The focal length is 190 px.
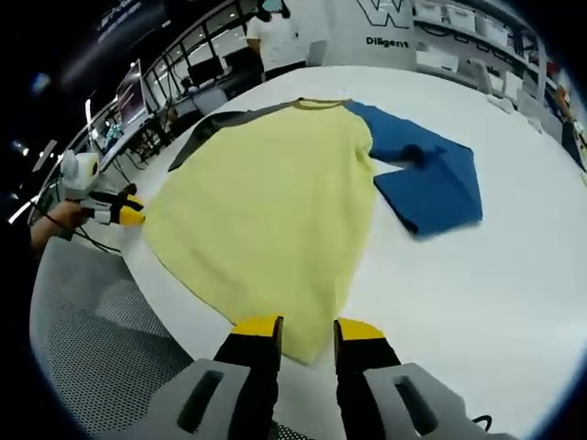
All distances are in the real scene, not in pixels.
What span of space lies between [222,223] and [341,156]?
164mm

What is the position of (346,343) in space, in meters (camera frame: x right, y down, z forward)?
(0.020, 0.054, 0.078)

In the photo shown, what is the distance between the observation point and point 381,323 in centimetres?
11.8

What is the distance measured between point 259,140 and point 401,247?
0.276 meters

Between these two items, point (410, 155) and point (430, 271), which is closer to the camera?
point (430, 271)

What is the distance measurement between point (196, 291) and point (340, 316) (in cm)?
13.5

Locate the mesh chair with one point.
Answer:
[92, 347]

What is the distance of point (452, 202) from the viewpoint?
0.513 ft

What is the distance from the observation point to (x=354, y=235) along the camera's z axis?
162mm

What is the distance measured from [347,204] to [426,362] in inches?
6.11

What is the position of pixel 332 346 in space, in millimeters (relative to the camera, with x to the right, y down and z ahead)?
(19, 80, 114)

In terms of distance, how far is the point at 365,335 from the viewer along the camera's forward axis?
0.274 feet

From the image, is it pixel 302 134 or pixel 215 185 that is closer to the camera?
pixel 215 185

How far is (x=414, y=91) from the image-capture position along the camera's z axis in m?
0.383

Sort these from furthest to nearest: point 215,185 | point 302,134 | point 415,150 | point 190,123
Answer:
1. point 190,123
2. point 302,134
3. point 215,185
4. point 415,150

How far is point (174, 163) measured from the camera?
0.349 meters

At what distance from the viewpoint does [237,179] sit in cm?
24.6

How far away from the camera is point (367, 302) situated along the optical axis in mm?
130
